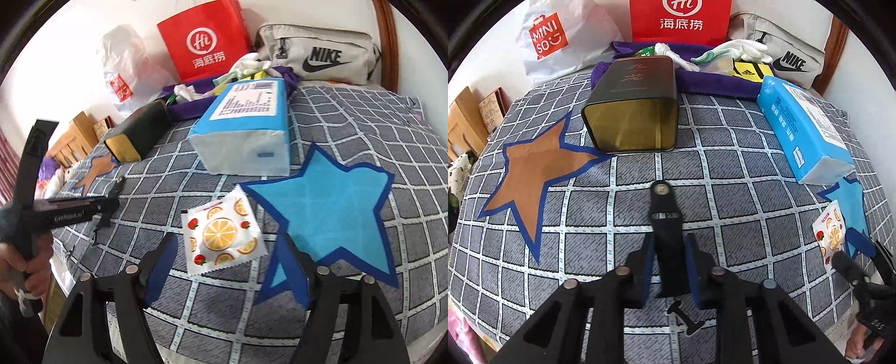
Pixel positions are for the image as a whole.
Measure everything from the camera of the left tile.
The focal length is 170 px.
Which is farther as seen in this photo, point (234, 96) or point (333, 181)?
point (234, 96)

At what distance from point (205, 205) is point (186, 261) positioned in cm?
5.5

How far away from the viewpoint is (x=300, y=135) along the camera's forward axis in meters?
0.20

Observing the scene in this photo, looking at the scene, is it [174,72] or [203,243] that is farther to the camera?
[174,72]

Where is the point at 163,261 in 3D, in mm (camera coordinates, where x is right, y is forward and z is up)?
(-34, 83, -38)

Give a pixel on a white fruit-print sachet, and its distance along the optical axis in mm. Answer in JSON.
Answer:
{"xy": [222, 234], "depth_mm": 139}

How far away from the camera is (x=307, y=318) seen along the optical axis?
0.254 ft

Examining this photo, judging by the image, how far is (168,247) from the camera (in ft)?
0.30

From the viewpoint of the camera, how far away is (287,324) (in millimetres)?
79

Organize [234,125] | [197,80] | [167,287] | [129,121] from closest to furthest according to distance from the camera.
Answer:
[167,287] < [234,125] < [129,121] < [197,80]

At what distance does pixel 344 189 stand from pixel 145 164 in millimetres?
264

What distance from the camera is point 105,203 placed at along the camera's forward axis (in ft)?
0.58

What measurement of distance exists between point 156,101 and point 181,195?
0.747ft

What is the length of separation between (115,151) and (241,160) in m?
0.24

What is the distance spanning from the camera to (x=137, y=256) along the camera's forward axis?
14.5 cm

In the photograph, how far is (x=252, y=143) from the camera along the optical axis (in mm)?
142

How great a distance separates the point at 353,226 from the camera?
10.5 centimetres

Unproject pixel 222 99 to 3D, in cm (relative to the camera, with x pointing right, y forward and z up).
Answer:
(-0.6, 19.1, 11.2)
